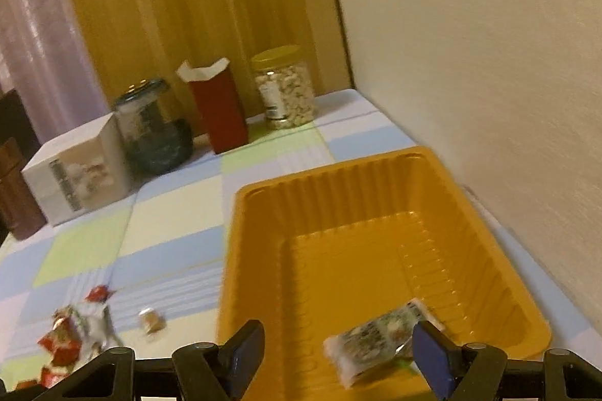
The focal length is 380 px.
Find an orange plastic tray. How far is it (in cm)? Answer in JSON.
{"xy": [258, 241], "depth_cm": 37.0}
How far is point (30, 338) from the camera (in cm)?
37.3
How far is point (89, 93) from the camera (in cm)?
128.6
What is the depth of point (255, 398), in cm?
24.3
